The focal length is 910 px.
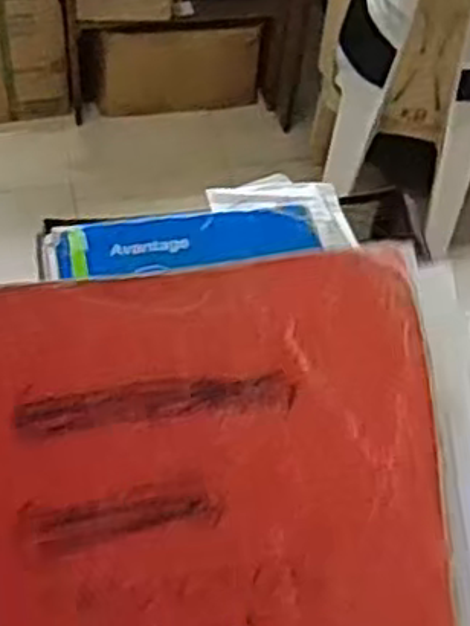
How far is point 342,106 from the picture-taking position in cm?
190.9

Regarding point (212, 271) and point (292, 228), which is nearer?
point (212, 271)

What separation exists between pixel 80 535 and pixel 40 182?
209.8 cm

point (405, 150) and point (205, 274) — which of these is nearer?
point (205, 274)

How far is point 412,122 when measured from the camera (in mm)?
1840

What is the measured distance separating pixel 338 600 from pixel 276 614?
1.08 inches

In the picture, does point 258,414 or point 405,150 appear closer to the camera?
point 258,414

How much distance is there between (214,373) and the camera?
0.407 meters

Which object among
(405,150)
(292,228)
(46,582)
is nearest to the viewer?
(46,582)

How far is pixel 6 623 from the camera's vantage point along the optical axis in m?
0.380

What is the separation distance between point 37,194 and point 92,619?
2.077m

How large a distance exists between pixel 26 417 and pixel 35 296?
0.177 feet

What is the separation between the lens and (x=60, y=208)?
2.323 meters

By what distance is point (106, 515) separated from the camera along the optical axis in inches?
15.66

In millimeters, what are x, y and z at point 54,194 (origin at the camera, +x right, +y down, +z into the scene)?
(-472, -304, 2356)

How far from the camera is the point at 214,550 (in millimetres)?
397

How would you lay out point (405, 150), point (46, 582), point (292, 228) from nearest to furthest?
1. point (46, 582)
2. point (292, 228)
3. point (405, 150)

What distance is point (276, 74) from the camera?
2.439 m

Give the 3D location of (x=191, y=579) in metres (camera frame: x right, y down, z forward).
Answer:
(-0.019, 0.118, 0.394)

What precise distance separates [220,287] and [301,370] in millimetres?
51

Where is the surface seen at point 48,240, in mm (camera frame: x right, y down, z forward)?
(-118, -45, 566)

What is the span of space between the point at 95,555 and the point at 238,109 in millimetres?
2273

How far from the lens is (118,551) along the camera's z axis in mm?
396
